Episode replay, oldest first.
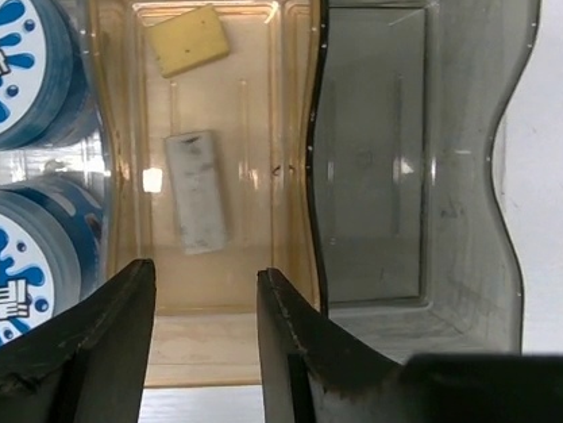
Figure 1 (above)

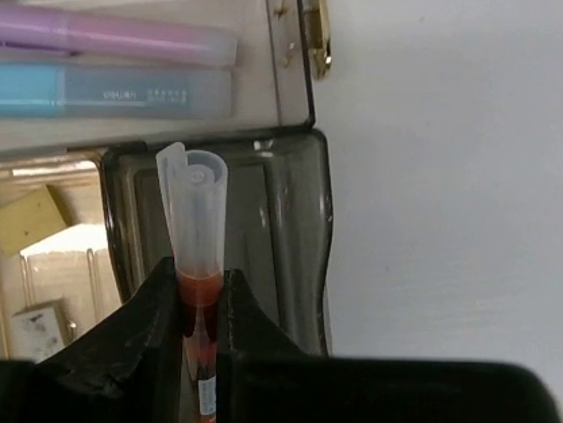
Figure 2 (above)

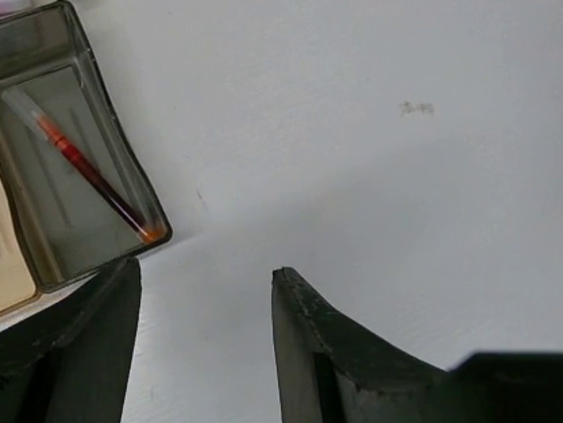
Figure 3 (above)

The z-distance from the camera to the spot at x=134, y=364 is 13.5 in.
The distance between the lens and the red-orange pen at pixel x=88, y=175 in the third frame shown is 13.8 in.
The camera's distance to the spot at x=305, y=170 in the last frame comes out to 15.2 in.
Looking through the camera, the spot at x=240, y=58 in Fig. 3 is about 15.3 in away.
